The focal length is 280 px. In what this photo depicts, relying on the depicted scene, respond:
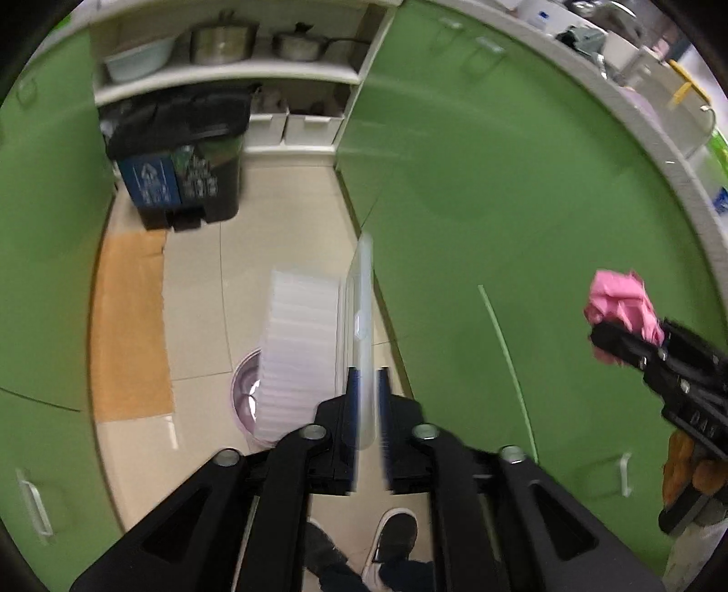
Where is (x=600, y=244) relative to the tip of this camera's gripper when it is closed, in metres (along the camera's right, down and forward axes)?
(0.291, -0.115, 0.119)

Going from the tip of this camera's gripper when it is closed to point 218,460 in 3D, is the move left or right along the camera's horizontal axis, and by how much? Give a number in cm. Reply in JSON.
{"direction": "left", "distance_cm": 4.2}

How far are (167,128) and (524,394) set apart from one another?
959 millimetres

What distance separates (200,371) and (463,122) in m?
0.824

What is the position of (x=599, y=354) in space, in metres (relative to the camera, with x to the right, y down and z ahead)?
(0.140, 0.028, 0.123)

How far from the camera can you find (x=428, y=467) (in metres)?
0.065

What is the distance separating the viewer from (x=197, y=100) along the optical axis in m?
0.516

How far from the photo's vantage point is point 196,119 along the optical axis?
0.486m

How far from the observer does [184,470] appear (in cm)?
50.7

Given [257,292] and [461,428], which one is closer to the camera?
[461,428]

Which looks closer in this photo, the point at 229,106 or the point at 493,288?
the point at 493,288

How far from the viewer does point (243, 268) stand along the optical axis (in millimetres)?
778

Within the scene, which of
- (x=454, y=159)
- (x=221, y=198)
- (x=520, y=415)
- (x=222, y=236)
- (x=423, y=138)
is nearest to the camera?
(x=520, y=415)

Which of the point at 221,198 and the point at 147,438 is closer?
the point at 147,438

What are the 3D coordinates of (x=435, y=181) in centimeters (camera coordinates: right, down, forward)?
(14.3, -26.7, 53.1)

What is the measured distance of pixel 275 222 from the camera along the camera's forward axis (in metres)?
0.877

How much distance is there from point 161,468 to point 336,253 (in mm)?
841

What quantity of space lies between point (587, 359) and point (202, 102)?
102.1 cm

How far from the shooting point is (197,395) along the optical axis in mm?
601

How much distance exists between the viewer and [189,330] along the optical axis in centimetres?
65.3

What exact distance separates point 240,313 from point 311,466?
73.7 centimetres

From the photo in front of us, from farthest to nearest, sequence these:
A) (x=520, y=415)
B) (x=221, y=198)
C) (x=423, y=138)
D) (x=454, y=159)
(x=221, y=198)
(x=423, y=138)
(x=454, y=159)
(x=520, y=415)

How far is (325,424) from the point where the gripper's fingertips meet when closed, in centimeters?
4.7

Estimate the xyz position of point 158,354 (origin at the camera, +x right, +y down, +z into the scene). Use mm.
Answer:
(-561, 122, 595)

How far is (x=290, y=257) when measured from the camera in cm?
84.5

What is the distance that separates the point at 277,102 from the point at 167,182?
0.573m

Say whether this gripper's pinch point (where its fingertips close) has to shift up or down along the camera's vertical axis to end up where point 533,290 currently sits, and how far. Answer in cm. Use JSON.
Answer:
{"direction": "up", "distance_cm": 6.2}
